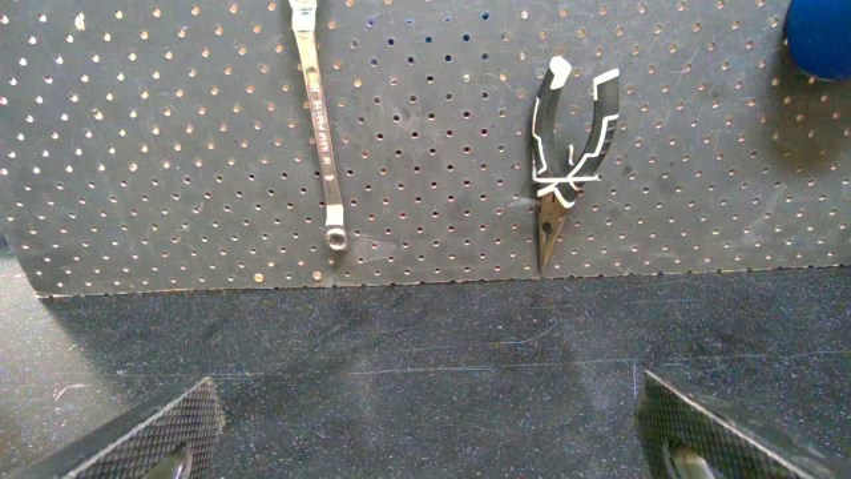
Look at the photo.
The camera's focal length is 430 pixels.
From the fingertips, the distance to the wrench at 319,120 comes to 250 mm.
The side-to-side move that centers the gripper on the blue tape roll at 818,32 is 243 mm to the right.
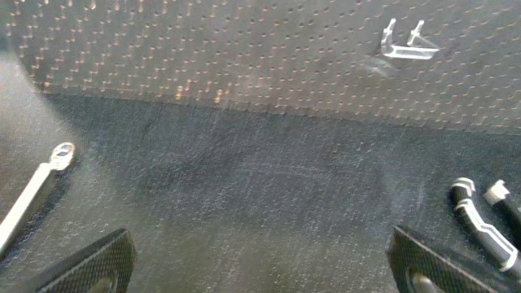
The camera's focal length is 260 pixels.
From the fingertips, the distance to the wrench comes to 246 mm.
